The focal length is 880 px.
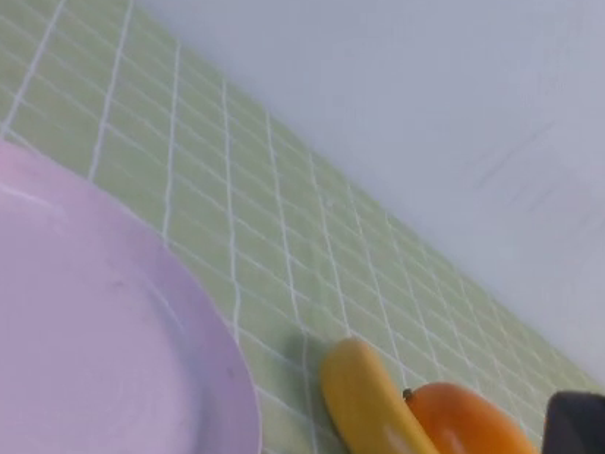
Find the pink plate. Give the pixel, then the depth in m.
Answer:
(22, 333), 0.311 m

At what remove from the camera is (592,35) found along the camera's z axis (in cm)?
72.7

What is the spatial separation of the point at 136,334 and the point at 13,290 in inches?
2.22

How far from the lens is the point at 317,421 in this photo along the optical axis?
42.3cm

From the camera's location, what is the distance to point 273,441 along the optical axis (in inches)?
15.04

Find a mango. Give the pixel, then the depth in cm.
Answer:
[476, 450], 42.9 cm

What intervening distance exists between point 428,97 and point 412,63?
3.4cm

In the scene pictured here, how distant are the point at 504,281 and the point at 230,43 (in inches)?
13.83

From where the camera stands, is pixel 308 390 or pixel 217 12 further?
pixel 217 12

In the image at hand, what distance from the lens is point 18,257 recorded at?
13.40 inches

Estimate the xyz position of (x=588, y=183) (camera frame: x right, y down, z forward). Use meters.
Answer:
(0.254, -0.038, 0.802)

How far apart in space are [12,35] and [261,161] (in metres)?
0.205

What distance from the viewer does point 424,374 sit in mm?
567

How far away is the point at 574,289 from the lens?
0.867m

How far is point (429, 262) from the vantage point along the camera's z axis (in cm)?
77.3

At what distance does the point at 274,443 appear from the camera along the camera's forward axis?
1.253 ft

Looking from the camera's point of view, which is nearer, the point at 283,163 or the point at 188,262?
the point at 188,262

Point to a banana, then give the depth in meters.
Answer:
(371,413), 0.406 meters

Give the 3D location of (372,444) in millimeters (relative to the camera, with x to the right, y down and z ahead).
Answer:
(32, 100, 401)

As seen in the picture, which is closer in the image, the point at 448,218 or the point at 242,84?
the point at 242,84
